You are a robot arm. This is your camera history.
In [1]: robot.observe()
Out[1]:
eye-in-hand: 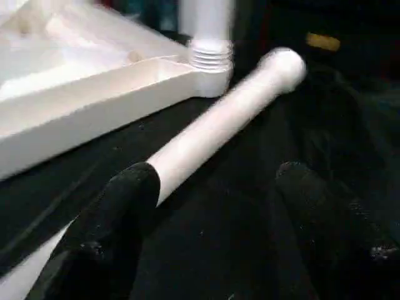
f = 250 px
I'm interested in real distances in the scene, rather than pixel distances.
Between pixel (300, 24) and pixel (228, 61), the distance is 31 cm.
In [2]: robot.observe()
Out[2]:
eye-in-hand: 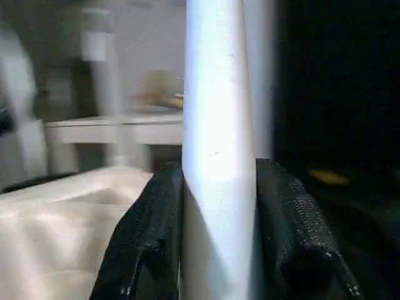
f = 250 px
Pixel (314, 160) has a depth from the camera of 68 cm.
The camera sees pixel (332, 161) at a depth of 66 cm.
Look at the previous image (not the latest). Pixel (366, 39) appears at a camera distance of 51 cm.
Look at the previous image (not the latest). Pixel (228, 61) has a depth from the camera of 34 cm.
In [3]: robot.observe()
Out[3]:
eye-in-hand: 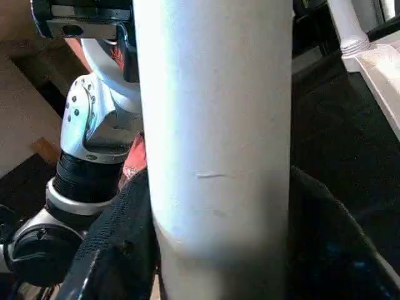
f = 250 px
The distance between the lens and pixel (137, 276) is 7 cm.
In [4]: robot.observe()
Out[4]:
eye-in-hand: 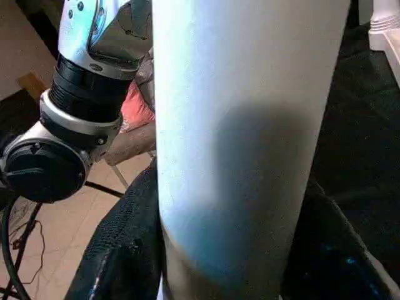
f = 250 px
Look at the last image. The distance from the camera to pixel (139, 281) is 7 cm.
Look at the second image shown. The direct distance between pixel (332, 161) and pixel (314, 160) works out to 4 cm.
